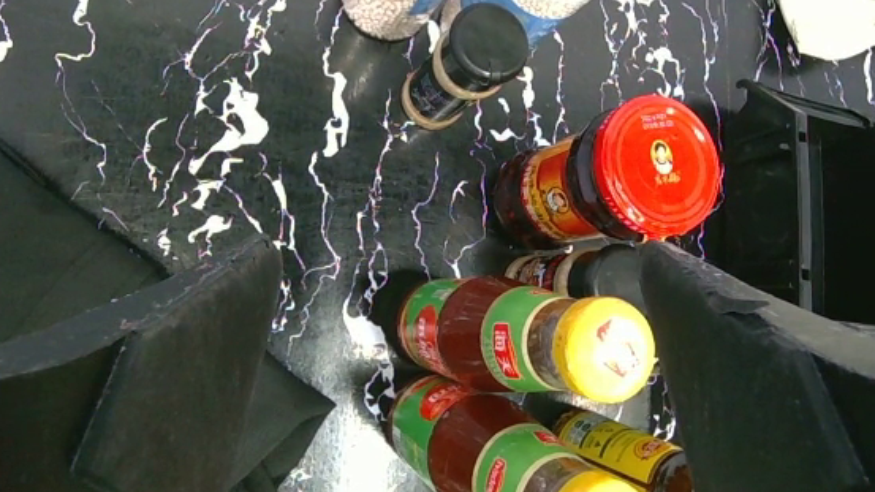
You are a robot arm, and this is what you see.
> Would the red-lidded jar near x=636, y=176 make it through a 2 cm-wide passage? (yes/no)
No.
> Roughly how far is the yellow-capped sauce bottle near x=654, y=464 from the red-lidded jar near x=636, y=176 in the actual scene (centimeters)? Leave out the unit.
14.2
